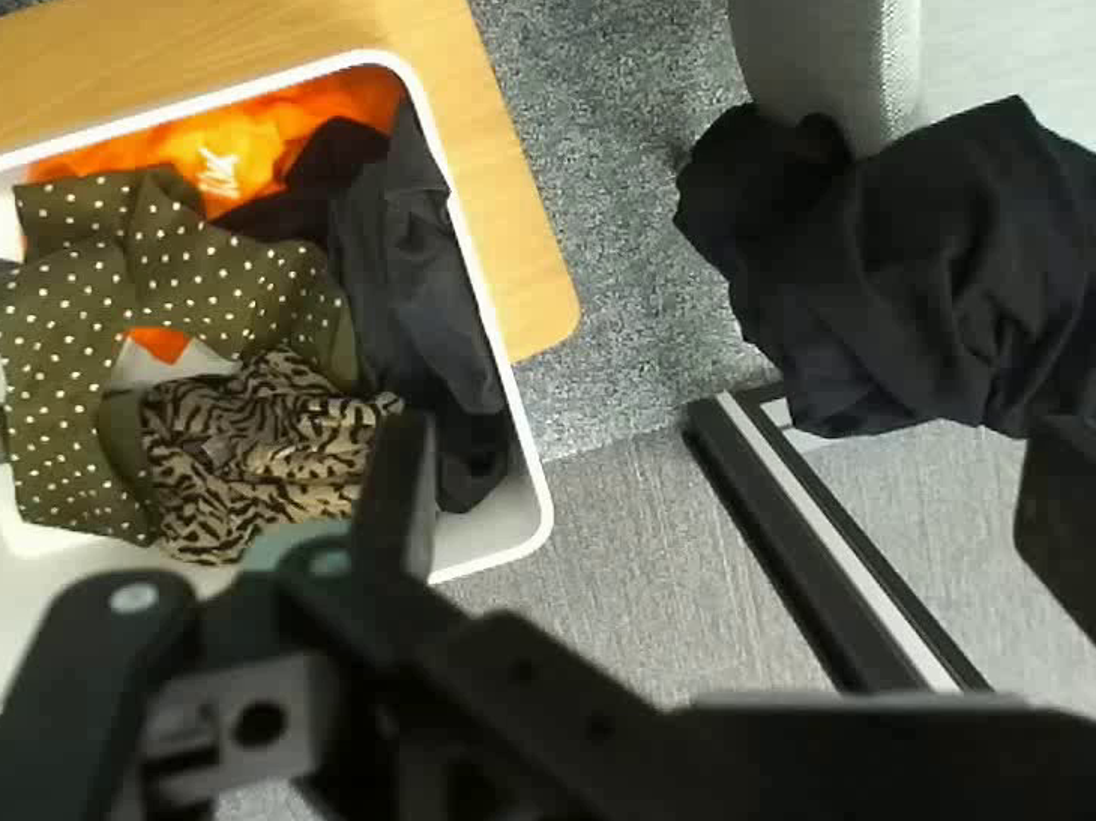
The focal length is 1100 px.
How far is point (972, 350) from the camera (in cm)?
54.5
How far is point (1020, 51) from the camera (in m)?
0.920
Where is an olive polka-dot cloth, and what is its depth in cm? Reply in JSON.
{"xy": [129, 267], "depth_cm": 62.7}
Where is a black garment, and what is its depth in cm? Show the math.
Pixel: (943, 275)
Endpoints: (920, 129), (928, 418)
Size in pixels = sqrt((928 - 920)^2 + (418 - 129)^2) = 289 px
Physical size ≈ 14.8 cm
Depth = focal length * physical size / size in pixels = 1100 * 14.8 / 289 = 56.3 cm
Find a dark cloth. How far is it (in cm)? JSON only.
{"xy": [289, 215], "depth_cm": 62.7}
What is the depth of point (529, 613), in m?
1.543
